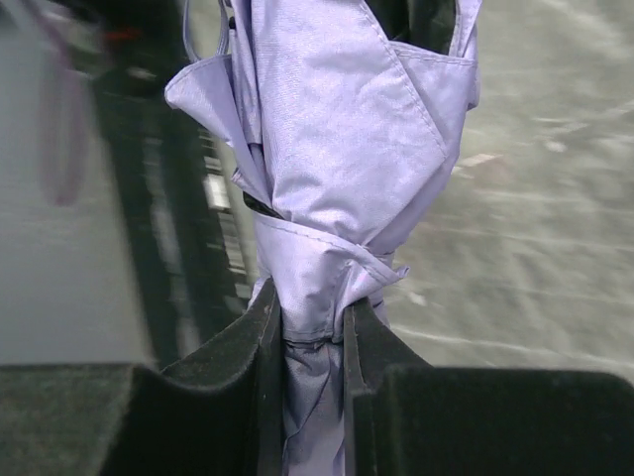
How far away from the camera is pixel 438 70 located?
0.351 feet

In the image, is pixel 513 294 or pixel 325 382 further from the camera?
pixel 513 294

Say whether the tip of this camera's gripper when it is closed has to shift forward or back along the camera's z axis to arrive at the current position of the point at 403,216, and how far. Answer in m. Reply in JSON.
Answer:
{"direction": "back", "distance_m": 0.033}

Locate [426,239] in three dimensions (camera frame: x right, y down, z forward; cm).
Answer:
(8.2, 0.1, 31.7)

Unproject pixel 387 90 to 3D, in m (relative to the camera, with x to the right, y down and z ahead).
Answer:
(0.018, -0.037, 0.106)

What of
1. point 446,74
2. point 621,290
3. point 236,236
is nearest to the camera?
point 446,74

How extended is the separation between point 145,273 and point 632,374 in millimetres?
400

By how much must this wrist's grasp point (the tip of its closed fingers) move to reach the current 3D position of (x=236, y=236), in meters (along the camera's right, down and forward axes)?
(-0.072, -0.019, 0.234)

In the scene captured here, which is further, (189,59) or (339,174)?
(189,59)

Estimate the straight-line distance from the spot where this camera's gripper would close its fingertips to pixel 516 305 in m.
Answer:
0.199

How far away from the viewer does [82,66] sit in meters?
0.463

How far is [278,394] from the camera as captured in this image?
0.310 feet

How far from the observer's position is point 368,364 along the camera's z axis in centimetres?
7.6

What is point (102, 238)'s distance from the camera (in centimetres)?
44.4

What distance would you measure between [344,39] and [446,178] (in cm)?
4.4

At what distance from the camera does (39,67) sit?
49.3 centimetres

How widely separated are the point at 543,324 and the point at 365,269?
0.226 metres

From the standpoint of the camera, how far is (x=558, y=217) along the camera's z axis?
0.282 metres

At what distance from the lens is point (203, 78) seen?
0.360 feet

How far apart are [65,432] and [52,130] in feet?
1.775

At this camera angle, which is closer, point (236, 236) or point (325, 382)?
point (325, 382)

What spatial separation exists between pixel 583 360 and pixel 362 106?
0.852ft

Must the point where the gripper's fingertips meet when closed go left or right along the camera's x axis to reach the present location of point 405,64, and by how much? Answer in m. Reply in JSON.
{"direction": "right", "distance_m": 0.021}

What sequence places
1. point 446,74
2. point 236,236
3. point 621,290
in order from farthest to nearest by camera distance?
point 236,236 → point 621,290 → point 446,74

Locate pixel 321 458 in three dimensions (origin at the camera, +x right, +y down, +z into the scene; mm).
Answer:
(1, 59, 114)

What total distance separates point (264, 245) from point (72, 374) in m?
0.085

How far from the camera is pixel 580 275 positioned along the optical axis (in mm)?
276
